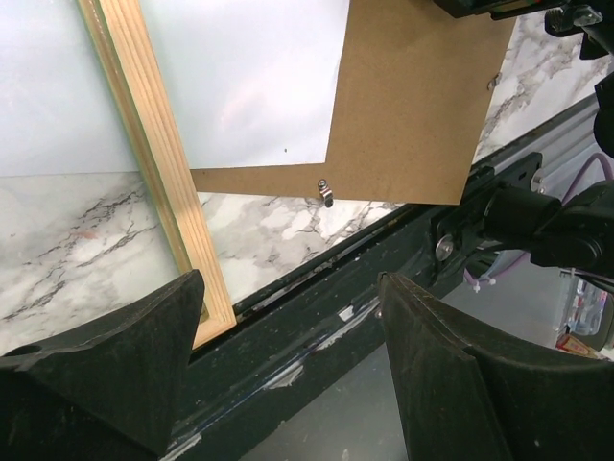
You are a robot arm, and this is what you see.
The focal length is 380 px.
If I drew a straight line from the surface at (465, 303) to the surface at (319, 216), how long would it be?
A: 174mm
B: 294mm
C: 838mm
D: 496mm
B
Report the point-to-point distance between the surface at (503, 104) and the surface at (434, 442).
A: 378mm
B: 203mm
A
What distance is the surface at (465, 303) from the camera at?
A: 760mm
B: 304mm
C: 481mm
C
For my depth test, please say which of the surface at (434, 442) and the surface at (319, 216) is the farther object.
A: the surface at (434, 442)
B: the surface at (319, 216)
B
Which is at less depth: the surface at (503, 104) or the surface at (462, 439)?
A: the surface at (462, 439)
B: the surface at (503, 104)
A
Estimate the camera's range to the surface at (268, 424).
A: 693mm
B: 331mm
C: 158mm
B
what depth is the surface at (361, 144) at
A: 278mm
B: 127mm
A
